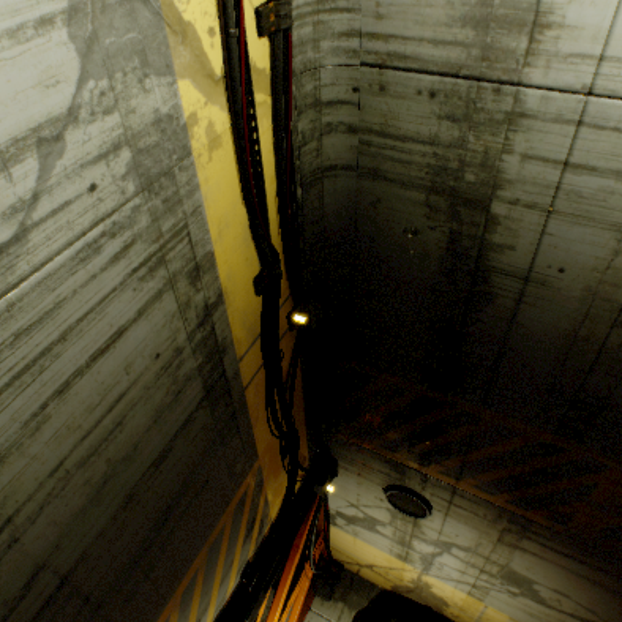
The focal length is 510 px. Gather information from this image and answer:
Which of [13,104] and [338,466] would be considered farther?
[338,466]

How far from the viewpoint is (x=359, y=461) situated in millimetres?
8785

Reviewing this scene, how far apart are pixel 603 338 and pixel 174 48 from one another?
4.46 meters

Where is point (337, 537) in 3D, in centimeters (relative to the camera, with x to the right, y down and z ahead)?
(57, 503, 1166)

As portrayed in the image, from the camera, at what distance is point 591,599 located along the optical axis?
819 centimetres

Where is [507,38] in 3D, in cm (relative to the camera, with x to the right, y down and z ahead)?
(139, -195, 351)

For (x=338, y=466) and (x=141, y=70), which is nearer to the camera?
(x=141, y=70)

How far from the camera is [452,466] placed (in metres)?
7.53

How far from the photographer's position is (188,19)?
278 cm

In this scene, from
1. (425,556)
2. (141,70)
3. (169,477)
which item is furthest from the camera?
(425,556)

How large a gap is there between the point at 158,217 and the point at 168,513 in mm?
2685

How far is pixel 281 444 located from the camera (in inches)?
255

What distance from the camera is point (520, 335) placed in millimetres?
5294

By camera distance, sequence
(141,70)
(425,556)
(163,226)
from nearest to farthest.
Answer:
(141,70), (163,226), (425,556)

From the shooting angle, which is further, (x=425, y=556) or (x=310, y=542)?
(x=310, y=542)

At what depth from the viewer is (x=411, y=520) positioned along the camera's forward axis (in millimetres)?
9321

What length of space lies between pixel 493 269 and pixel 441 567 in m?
7.45

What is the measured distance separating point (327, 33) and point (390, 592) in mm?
12323

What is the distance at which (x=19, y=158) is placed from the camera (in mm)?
2152

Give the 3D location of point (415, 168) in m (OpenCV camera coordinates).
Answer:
(0.95, -1.31, 4.53)

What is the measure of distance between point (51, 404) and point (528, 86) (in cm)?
383

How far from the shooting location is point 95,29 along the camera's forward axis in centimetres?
227

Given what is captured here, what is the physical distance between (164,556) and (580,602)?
718cm
